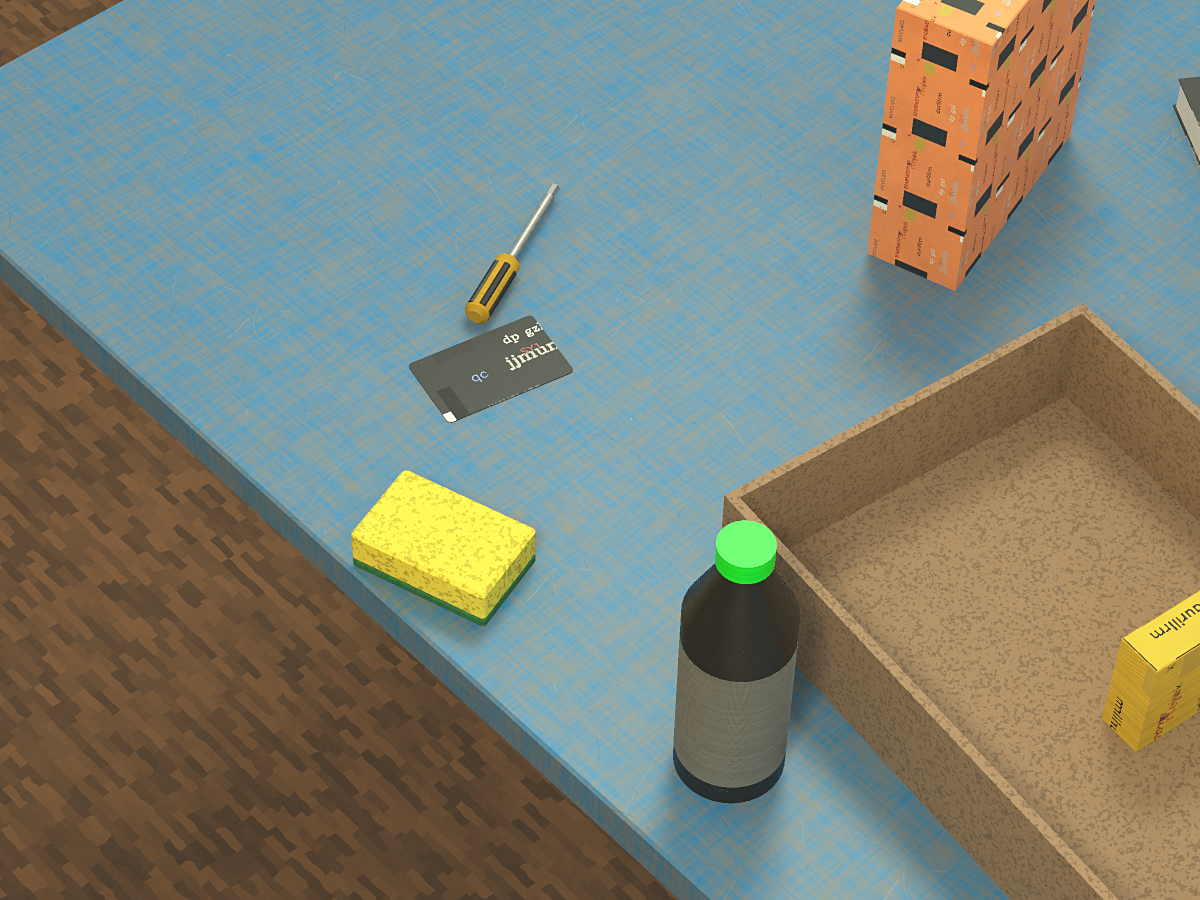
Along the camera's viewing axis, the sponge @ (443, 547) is 1.64 m out.
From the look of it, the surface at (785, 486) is 1.63 m from the camera.
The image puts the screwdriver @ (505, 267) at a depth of 1.80 m.
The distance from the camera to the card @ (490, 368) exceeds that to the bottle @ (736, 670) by 0.29 m.
